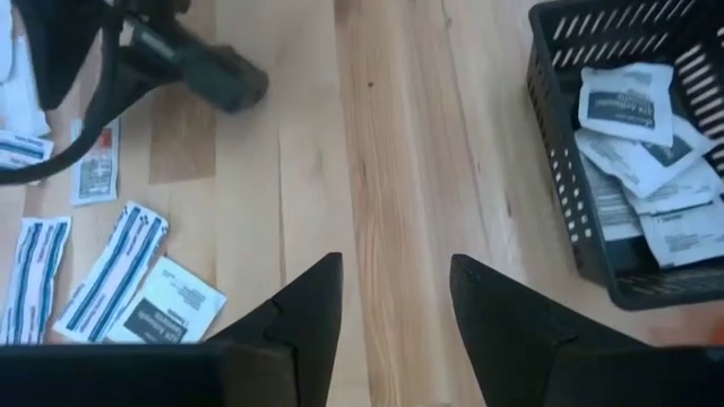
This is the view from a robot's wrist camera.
If the picture stays fixed, which way must the frame move to put the small white packet near (682, 232) in the centre, left or right?
Right

If this photo were flipped horizontally, which side would the black basket near (592, 33) be on, right or left?
Left

